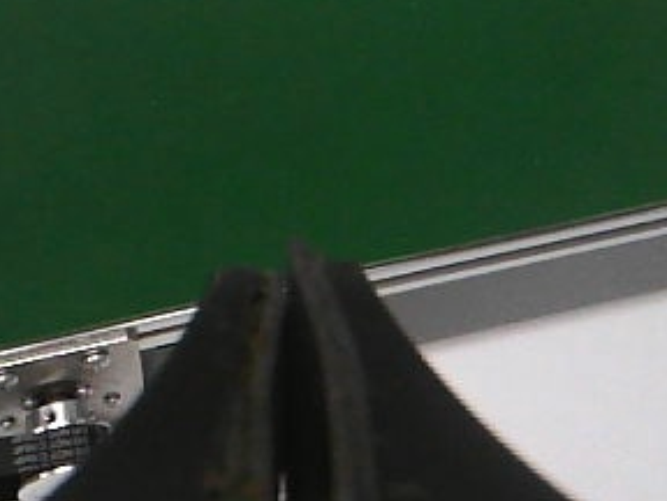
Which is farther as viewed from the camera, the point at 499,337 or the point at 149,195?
the point at 499,337

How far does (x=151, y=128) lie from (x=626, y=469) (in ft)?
0.595

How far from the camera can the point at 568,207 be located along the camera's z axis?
33.3 cm

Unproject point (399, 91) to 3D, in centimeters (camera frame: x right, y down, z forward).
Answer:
(2.0, -4.8, 34.6)

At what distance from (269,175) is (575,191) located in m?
0.089

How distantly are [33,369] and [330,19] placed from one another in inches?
5.49

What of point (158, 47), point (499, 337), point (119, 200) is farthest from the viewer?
point (499, 337)

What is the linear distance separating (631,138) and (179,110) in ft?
0.445

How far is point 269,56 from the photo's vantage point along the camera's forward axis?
34.9cm

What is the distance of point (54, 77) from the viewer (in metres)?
0.340

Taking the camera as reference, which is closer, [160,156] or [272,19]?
[160,156]

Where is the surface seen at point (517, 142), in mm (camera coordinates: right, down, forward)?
(55, -32, 341)

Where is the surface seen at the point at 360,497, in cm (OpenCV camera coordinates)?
(0.2, 1.6, 7.9)

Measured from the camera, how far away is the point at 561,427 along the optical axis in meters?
0.378

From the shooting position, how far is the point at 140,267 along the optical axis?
0.315 metres

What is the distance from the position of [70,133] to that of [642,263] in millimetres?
198

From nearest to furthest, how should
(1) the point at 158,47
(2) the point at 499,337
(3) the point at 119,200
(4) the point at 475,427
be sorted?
(4) the point at 475,427, (3) the point at 119,200, (1) the point at 158,47, (2) the point at 499,337

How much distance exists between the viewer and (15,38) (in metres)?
0.345

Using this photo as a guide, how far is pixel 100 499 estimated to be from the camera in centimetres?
7.6

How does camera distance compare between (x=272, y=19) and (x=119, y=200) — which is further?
(x=272, y=19)

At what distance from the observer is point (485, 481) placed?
0.261 ft

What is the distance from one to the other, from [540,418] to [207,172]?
13.6 cm

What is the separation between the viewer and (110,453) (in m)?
0.082
